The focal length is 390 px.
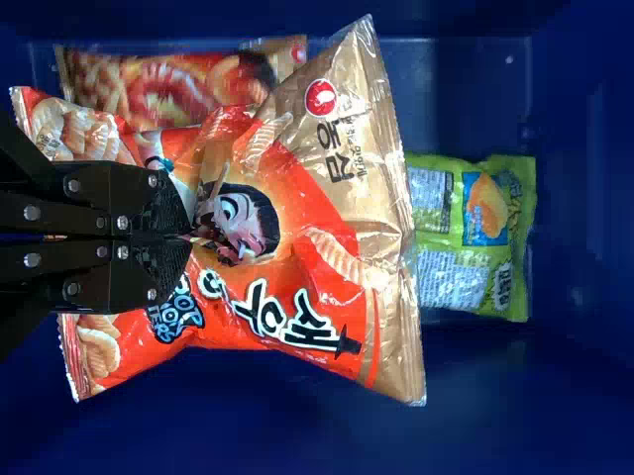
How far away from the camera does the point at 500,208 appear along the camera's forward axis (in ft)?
1.192

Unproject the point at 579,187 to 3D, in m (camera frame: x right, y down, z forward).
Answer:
(0.235, -0.044, 0.353)

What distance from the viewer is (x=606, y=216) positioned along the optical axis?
12.88 inches

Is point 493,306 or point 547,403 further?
point 493,306

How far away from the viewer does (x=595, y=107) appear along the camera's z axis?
33.1cm

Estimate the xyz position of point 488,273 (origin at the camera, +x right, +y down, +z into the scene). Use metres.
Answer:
(0.159, 0.037, 0.370)

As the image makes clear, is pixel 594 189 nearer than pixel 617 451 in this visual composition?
No

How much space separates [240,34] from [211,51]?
3.1 centimetres

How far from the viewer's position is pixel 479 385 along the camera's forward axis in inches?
11.67

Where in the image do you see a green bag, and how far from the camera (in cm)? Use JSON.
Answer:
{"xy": [465, 237], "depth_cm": 35.7}

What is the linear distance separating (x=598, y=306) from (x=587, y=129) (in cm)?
15.7

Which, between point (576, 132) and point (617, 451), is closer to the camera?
point (617, 451)

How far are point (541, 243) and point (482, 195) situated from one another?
103 millimetres

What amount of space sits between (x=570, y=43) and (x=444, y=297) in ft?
0.851

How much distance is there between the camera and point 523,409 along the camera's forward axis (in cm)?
26.6

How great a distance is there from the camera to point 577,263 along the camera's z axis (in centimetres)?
36.1

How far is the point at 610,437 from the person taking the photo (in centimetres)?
23.8

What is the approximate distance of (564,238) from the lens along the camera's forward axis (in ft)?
1.223
